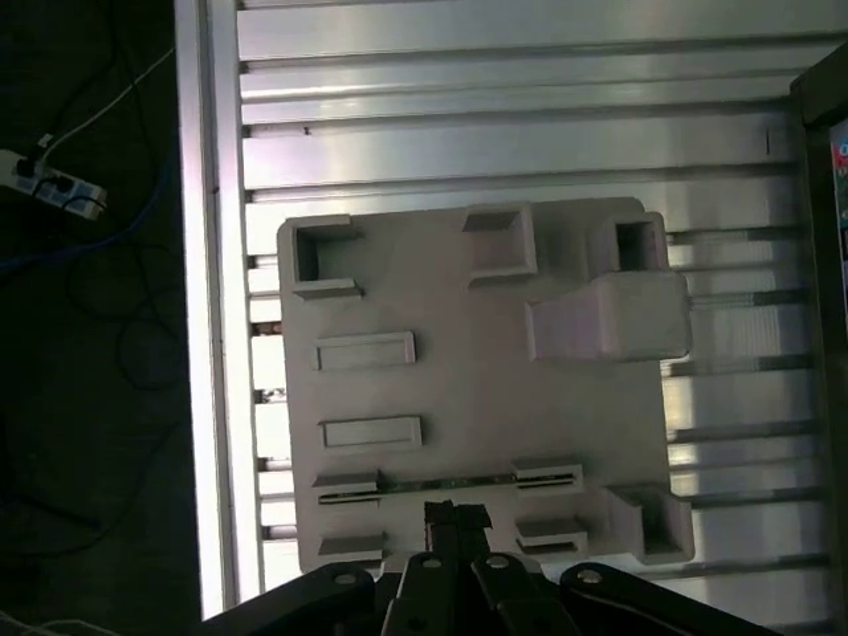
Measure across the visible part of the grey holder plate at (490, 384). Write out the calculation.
Physical span ≈ 21.8 cm
Edges: (286, 394), (660, 379)
Span in the image = √((660 − 286)² + (394 − 379)²) = 374 px
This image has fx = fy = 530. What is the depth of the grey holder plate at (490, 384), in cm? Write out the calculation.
Depth = focal length × physical span ÷ span in the image = 530 × 21.8 ÷ 374 = 30.9 cm
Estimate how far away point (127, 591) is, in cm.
110.9
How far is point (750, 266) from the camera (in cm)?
31.7
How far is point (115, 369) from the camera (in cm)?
112.1
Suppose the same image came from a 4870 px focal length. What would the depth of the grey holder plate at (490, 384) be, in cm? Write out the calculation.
Depth = focal length × physical span ÷ span in the image = 4870 × 21.8 ÷ 374 = 283.9 cm
